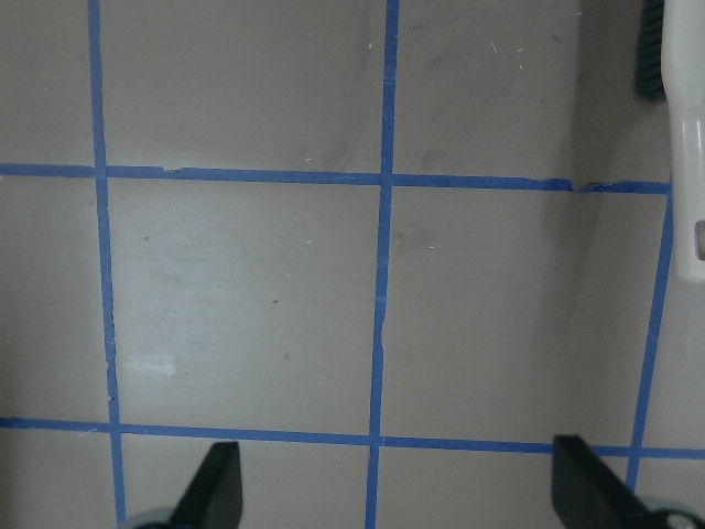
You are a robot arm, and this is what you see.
camera range to the point at (467,143) (centimeters): 42
the point at (206,144) depth (from camera) (centimeters): 43
the point at (336,385) camera depth (centimeters): 47
the point at (642,433) depth (centimeters): 47
the point at (610,169) range from camera (centimeters): 42
straight-line distance the point at (336,385) to the point at (642,433) (centimeters): 28
the point at (498,387) camera range (centimeters): 46
distance from camera to the point at (533,173) (centimeters): 42
